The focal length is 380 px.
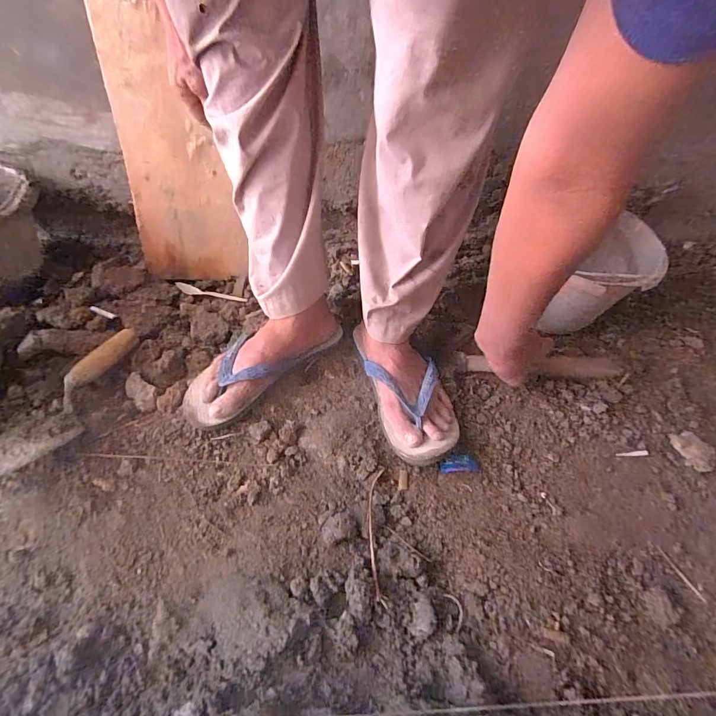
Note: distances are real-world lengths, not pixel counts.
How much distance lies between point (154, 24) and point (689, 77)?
66.0cm

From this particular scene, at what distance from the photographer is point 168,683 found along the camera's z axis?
31.7cm

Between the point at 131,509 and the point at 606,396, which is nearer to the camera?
the point at 131,509

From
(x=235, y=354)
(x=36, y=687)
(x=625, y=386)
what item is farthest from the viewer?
(x=625, y=386)

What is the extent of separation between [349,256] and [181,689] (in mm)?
697

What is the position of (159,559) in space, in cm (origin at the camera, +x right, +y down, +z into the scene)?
(-21.4, 21.8, 40.5)

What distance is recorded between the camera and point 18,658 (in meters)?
0.33

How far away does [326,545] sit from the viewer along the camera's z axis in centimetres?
41.1

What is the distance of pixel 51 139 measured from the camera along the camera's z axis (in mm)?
627

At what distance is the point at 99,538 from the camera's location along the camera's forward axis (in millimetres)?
416

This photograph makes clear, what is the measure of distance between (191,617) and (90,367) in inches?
15.16

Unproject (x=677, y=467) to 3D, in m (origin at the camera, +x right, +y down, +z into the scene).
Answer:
(0.414, 0.142, 0.487)

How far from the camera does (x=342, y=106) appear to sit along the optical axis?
2.057 ft

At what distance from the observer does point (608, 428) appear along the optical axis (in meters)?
0.52

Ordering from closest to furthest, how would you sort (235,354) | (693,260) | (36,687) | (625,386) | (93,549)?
(36,687) → (93,549) → (235,354) → (625,386) → (693,260)

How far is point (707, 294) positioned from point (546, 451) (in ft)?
1.95

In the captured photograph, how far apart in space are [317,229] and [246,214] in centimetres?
9.3

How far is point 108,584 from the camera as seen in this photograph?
386mm

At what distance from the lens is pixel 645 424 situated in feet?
1.74

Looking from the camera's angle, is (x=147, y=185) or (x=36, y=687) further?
(x=147, y=185)

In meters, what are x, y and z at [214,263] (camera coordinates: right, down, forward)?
(-0.276, -0.182, 0.724)

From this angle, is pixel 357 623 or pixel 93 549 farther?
pixel 93 549

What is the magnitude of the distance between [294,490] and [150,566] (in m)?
0.17
